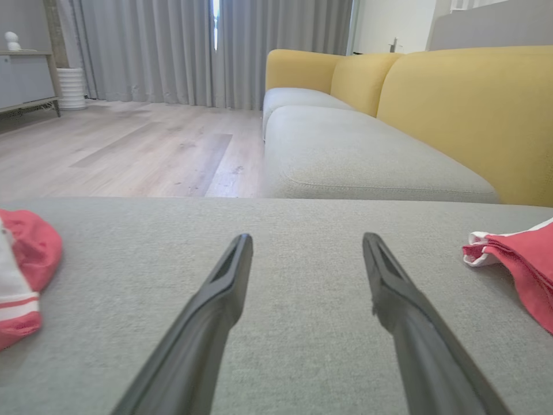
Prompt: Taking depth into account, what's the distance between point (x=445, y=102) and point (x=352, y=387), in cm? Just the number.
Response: 106.8

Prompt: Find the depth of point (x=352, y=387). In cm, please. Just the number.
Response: 16.2

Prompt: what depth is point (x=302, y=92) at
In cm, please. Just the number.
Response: 214.4

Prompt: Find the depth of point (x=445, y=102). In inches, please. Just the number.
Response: 37.1

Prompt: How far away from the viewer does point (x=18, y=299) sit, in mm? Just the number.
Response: 202

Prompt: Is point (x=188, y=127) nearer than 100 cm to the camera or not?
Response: No.

